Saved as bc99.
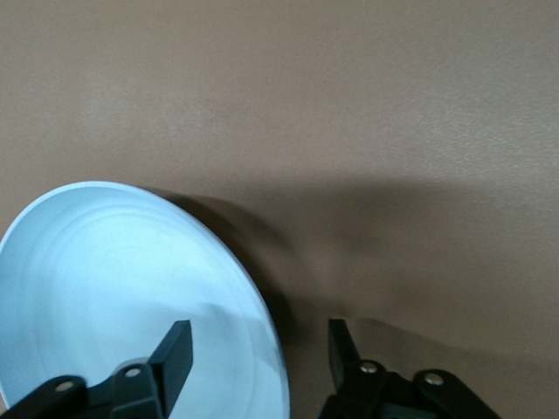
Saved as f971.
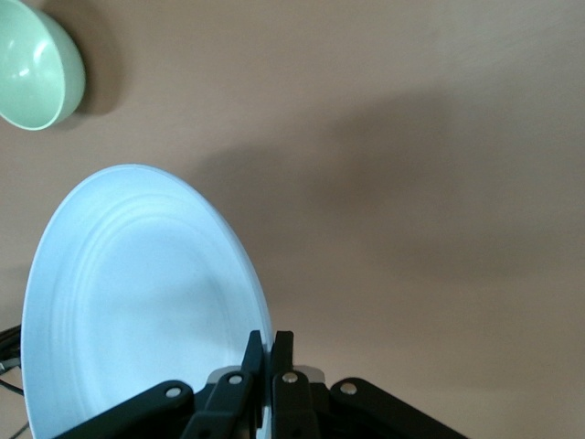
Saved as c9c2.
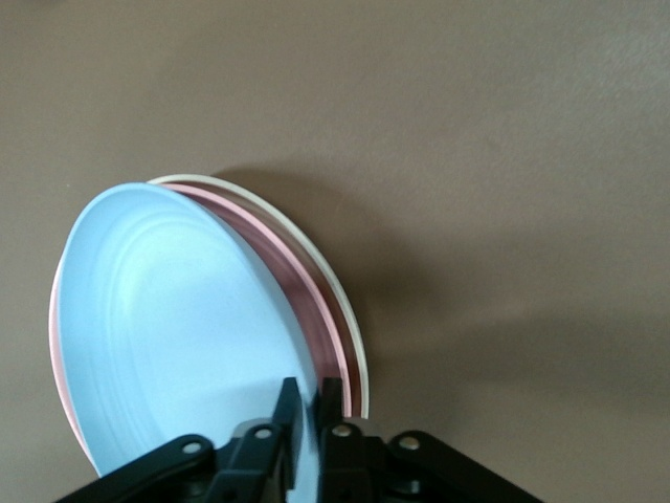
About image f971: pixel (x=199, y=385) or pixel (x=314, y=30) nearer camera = pixel (x=199, y=385)
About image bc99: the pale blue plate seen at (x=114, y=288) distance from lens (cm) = 21
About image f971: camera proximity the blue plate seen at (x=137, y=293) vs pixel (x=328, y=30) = blue plate seen at (x=137, y=293)
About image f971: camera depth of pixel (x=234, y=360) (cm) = 19
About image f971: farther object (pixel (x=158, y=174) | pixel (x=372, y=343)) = pixel (x=372, y=343)
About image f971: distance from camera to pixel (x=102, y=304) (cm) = 22
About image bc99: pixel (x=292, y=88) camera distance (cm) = 16
